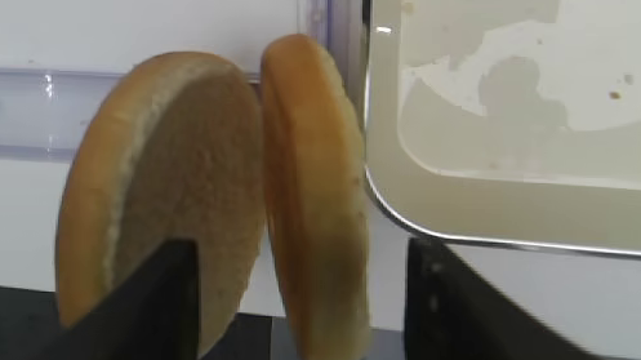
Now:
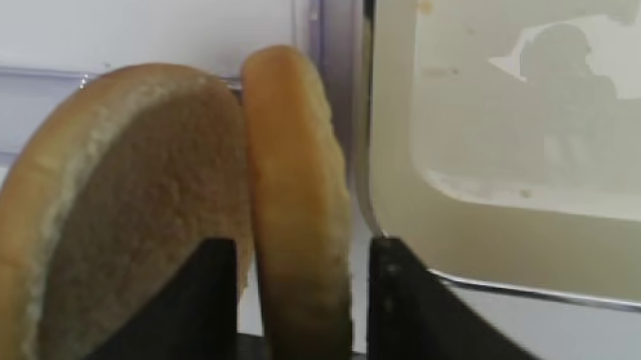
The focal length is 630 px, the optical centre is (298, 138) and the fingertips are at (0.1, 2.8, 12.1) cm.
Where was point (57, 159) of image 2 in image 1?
[129, 113]
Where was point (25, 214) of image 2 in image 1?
[107, 154]
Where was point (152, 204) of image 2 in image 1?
[192, 166]
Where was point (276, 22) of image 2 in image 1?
[283, 23]
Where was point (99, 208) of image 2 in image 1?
[157, 159]
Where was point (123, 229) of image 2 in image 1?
[171, 182]
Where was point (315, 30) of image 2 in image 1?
[318, 29]
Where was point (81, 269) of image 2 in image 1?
[141, 208]
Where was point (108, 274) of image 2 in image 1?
[159, 218]
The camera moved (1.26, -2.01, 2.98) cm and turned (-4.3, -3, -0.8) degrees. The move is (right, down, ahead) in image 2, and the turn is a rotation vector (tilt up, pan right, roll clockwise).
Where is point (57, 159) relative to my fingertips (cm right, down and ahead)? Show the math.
Same point in image 1: (129, 113)
Lens distortion: small
Without the rotation = (129, 113) rotated by (4.3, 3, 0.8) degrees = (164, 64)
Parallax in x = 164 - 57 = 107 px
Pixels from centre = 164 - 298 = -134 px
Depth = (focal length * move right - pixels from centre * move ahead) / parallax = (630 * 1.26 - (-134) * 2.98) / 107 = (793.8 - (-399.32)) / 107 = 1193.12 / 107 = 11.2 cm
Right of the camera = (x - centre x) * depth / focal length = (57 - 298) * 11.2 / 630 = -4.3 cm
Down from the camera = (y - centre y) * depth / focal length = (159 - 138) * 11.2 / 630 = 0.4 cm
From the fingertips = (right, down, depth) - fingertips = (-4.3, 0.4, 11.2) - (0.1, 2.8, 12.1) = (-4.4, -2.4, -0.9) cm
Between the fingers? no
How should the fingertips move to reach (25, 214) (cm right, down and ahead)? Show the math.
Same point in image 1: (107, 154)
Lens distortion: small
Without the rotation = (107, 154) rotated by (4.3, 3, 0.8) degrees = (142, 104)
Parallax in x = 142 - 25 = 117 px
Pixels from centre = 142 - 298 = -156 px
Depth = (focal length * move right - pixels from centre * move ahead) / parallax = (630 * 1.26 - (-156) * 2.98) / 117 = (793.8 - (-464.88)) / 117 = 1258.68 / 117 = 10.8 cm
Right of the camera = (x - centre x) * depth / focal length = (25 - 298) * 10.8 / 630 = -4.7 cm
Down from the camera = (y - centre y) * depth / focal length = (214 - 138) * 10.8 / 630 = 1.3 cm
From the fingertips = (right, down, depth) - fingertips = (-4.7, 1.3, 10.8) - (0.1, 2.8, 12.1) = (-4.8, -1.5, -1.3) cm
Between the fingers? no
